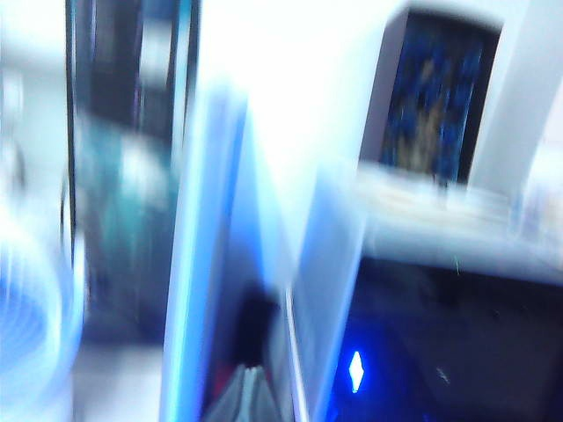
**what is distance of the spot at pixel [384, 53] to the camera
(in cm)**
It's roughly 84 centimetres from the lens.

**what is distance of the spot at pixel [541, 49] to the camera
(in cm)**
It's roughly 84 centimetres from the lens.

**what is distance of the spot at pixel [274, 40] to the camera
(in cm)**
It's roughly 89 centimetres from the lens.

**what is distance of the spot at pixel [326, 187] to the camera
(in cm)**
It's roughly 59 centimetres from the lens.

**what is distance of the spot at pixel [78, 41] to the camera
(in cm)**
It's roughly 82 centimetres from the lens.

